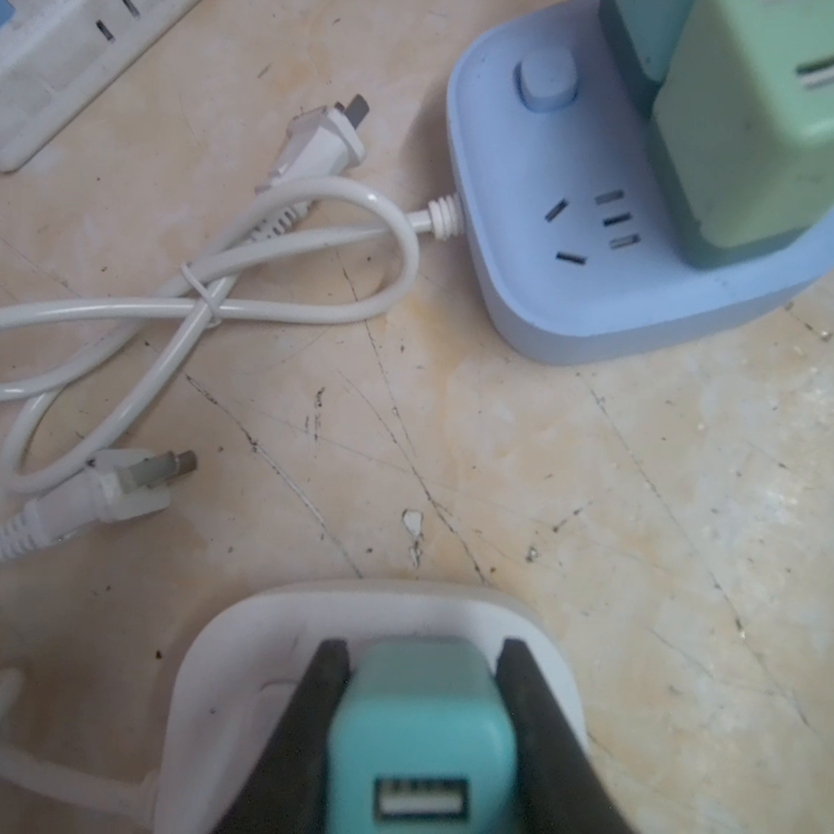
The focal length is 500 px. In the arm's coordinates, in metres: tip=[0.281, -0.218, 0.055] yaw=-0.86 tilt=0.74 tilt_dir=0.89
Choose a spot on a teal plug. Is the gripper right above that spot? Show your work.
Teal plug: at (420, 724)
Spot straight below the gripper: (420, 668)
Error right in the image ≈ 0.004 m
Error up in the image ≈ 0.000 m
Image right, in the arm's axes = (cos(yaw), sin(yaw)) = (cos(-0.86), sin(-0.86)) = (0.652, -0.758)
Image up, in the arm's axes = (-sin(yaw), cos(yaw)) = (0.758, 0.652)
Move = error right * image right + error up * image up = 0.004 * (0.652, -0.758) + 0.000 * (0.758, 0.652) = (0.003, -0.003) m
Goal = tip + move = (0.281, -0.218) + (0.003, -0.003) = (0.284, -0.221) m
Distance to move = sqrt(0.003^2 + (-0.003)^2) = 0.004 m
Lined up (within 0.02 m)? 0.004 < 0.02, so yes
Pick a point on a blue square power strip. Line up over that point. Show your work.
Blue square power strip: at (546, 272)
Spot straight below the gripper: (420, 668)
Error right in the image ≈ 0.031 m
Error up in the image ≈ 0.085 m
Image right, in the arm's axes = (cos(yaw), sin(yaw)) = (cos(-0.86), sin(-0.86)) = (0.652, -0.758)
Image up, in the arm's axes = (-sin(yaw), cos(yaw)) = (0.758, 0.652)
Move = error right * image right + error up * image up = 0.031 * (0.652, -0.758) + 0.085 * (0.758, 0.652) = (0.085, 0.032) m
Goal = tip + move = (0.281, -0.218) + (0.085, 0.032) = (0.366, -0.186) m
Distance to move = sqrt(0.085^2 + 0.032^2) = 0.091 m
Lined up to begin with (within 0.02 m)? 0.091 >= 0.02, so no
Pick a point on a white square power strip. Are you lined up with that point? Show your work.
White square power strip: at (242, 639)
Spot straight below the gripper: (420, 668)
Error right in the image ≈ -0.048 m
Error up in the image ≈ 0.000 m
Image right, in the arm's axes = (cos(yaw), sin(yaw)) = (cos(-0.86), sin(-0.86)) = (0.652, -0.758)
Image up, in the arm's axes = (-sin(yaw), cos(yaw)) = (0.758, 0.652)
Move = error right * image right + error up * image up = -0.048 * (0.652, -0.758) + 0.000 * (0.758, 0.652) = (-0.031, 0.036) m
Goal = tip + move = (0.281, -0.218) + (-0.031, 0.036) = (0.250, -0.182) m
Distance to move = sqrt((-0.031)^2 + 0.036^2) = 0.048 m
Lined up (within 0.02 m)? 0.048 >= 0.02, so no
